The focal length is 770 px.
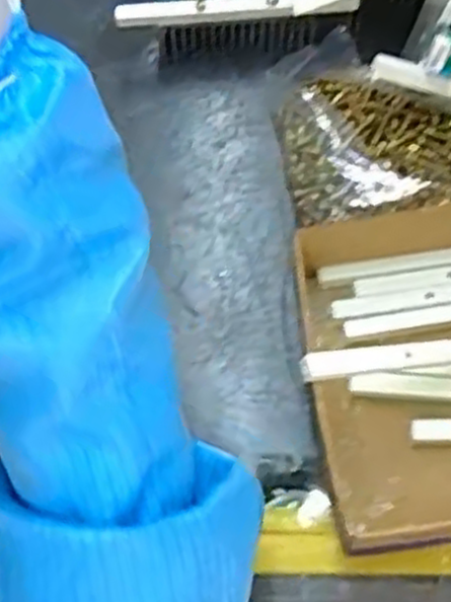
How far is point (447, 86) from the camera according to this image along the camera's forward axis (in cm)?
51.8

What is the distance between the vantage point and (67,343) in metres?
0.271

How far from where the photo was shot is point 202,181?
1.842 ft

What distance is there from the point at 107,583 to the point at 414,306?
11.67 inches

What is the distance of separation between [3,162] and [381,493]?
321 millimetres

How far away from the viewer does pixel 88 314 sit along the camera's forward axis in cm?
27.2

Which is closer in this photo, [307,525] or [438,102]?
[307,525]

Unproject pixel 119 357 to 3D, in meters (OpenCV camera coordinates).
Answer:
(-0.037, 0.019, 0.279)

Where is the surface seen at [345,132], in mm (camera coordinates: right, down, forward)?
(86, -122, 546)

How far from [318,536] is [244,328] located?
132 millimetres

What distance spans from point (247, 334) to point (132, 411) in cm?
24.4

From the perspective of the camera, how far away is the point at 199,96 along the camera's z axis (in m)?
0.596

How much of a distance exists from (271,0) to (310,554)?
0.374 m

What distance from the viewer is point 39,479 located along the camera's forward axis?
297 millimetres

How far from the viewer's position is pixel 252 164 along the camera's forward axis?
0.567 metres

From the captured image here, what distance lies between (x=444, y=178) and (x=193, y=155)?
0.183 metres

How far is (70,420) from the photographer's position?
0.914 feet

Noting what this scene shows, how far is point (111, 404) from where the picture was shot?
0.281 metres

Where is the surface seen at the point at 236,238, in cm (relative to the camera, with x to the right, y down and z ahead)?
(0.8, -4.5, 54.6)
